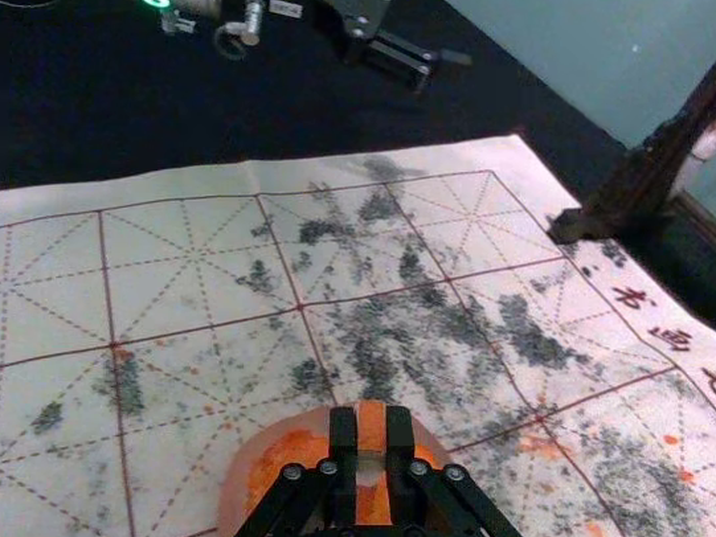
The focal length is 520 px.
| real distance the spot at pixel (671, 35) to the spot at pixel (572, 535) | 42 cm |
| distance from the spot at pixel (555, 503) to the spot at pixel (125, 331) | 22 cm |
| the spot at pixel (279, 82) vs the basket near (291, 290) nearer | No basket in view |
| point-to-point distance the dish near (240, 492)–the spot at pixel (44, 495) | 8 cm |
